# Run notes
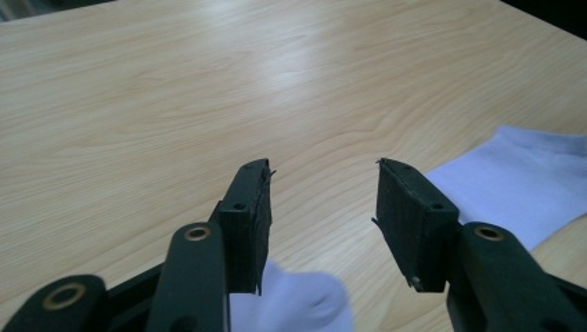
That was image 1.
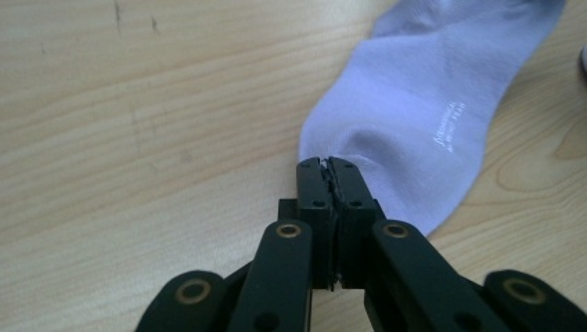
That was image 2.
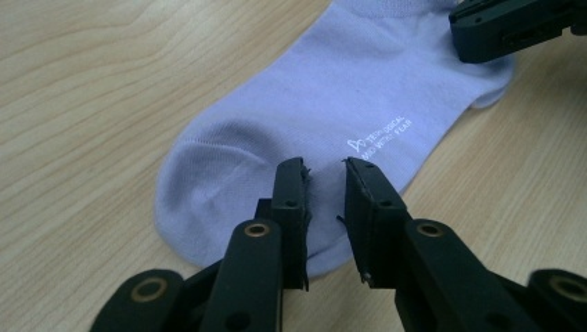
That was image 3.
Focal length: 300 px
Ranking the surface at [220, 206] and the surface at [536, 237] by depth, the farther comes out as the surface at [536, 237].
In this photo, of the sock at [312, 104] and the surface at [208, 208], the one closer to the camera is the surface at [208, 208].
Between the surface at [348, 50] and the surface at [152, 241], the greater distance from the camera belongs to the surface at [348, 50].
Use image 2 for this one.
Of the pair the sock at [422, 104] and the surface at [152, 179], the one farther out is the sock at [422, 104].
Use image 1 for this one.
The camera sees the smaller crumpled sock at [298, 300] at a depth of 7 in.
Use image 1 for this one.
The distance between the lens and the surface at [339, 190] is 9 in.
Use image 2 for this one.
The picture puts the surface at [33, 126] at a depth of 6 in.
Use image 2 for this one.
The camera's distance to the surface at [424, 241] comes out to 3 in.
